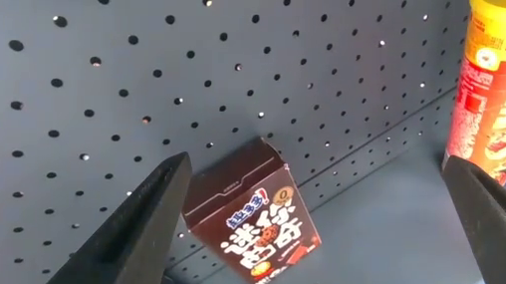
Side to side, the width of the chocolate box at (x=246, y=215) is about 8.9 cm.
